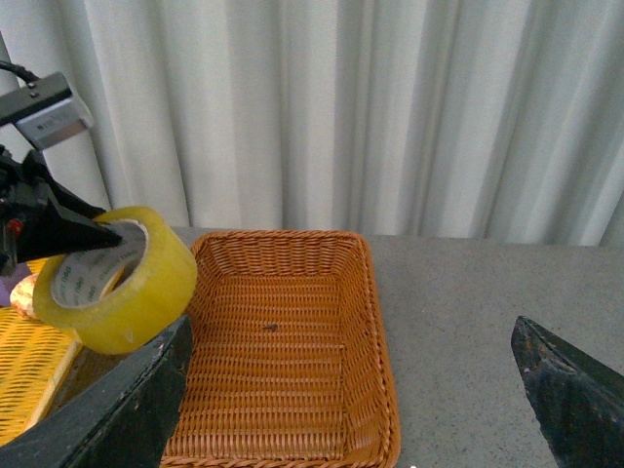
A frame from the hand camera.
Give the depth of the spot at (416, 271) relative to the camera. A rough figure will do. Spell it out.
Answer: Sixty-one centimetres
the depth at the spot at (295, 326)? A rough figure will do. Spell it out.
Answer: Forty-eight centimetres
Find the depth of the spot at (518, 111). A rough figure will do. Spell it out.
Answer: Sixty-one centimetres
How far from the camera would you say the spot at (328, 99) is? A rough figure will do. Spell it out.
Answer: Fifty-eight centimetres
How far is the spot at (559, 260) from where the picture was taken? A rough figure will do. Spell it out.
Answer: Sixty-four centimetres
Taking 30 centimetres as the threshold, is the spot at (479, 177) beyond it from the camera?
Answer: Yes
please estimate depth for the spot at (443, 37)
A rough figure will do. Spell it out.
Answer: Fifty-six centimetres
